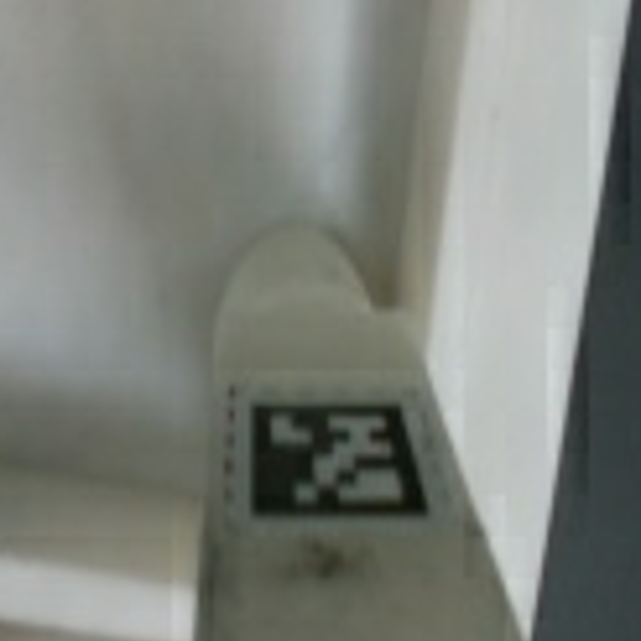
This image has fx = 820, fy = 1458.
Prompt: Tell me how far into the scene the leg near (351, 466) sits, measured from the camera. [cm]
Response: 9.6 cm

Prompt: Can you tell how far the slab near (28, 195) is from the camera, in cm?
Response: 15.0 cm

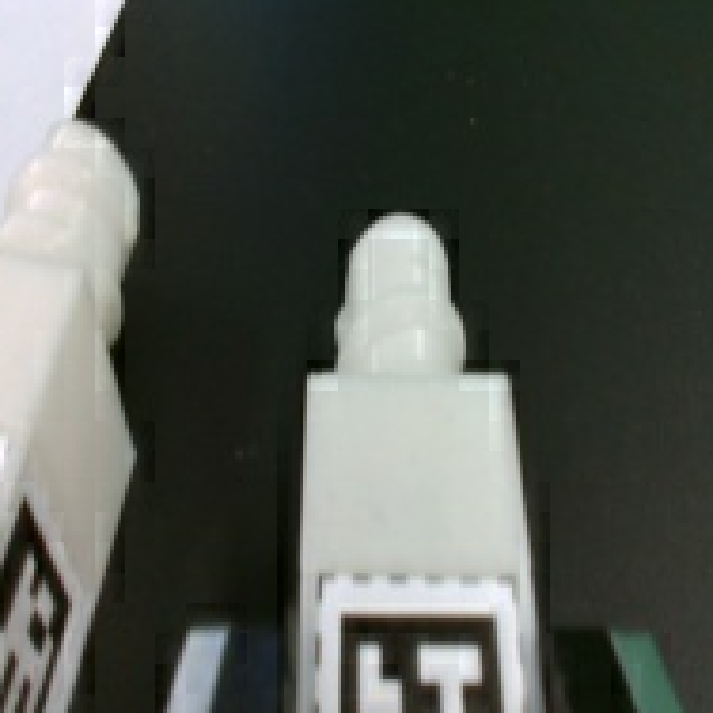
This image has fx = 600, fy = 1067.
Prompt: Tell me how far into the scene the surface at (642, 566) sits, measured from the camera. [cm]
Response: 11.3 cm

Prompt: Can you tell how far the black table near (627, 164) is from the camera, in cm?
Response: 15.7 cm

